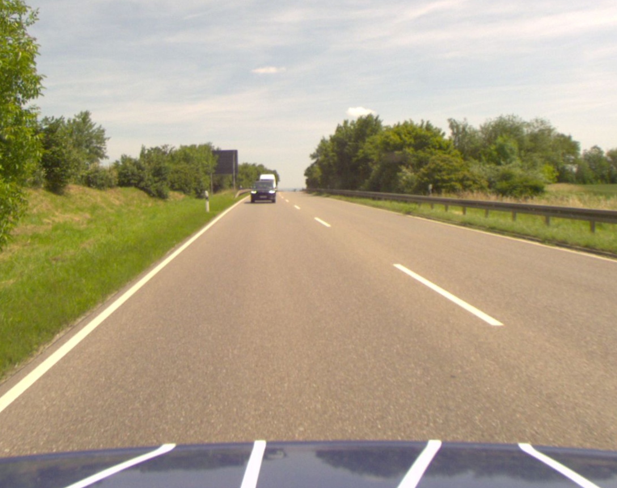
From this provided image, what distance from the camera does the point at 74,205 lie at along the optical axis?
20656 millimetres

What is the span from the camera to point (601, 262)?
33.8 ft

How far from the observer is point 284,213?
25.7 metres

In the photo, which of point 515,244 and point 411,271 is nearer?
point 411,271

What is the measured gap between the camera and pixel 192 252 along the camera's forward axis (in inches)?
479

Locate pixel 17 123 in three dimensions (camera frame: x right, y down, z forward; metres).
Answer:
(-5.19, -2.13, 8.57)

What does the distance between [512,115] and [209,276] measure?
61211 millimetres

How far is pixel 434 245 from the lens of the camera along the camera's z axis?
13052mm

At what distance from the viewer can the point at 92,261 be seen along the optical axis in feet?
32.0

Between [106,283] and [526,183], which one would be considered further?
[526,183]

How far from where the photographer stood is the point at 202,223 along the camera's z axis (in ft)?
59.8

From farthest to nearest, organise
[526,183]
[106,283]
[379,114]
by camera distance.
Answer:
[379,114] → [526,183] → [106,283]

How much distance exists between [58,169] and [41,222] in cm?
492

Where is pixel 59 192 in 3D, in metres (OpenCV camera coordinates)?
(-10.62, -2.19, 20.93)

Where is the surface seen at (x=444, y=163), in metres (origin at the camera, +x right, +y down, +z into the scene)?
(8.74, -5.37, 34.19)

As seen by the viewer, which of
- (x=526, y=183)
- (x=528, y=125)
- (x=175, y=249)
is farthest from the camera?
(x=528, y=125)

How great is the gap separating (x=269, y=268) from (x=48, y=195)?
14019 millimetres

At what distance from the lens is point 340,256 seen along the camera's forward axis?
11.2m

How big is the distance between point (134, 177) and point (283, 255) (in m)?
25.3

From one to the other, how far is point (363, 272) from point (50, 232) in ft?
36.5

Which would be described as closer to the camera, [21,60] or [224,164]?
[21,60]

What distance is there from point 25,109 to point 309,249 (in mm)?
6727

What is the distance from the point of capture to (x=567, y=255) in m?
11.3
